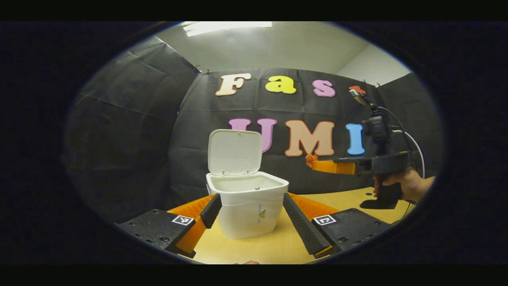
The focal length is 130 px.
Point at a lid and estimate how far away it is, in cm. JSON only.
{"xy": [235, 145], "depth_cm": 42.7}
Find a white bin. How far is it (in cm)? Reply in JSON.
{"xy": [231, 181], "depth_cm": 42.0}
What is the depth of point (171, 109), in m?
0.756
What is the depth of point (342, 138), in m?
0.702
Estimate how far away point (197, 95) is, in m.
0.877
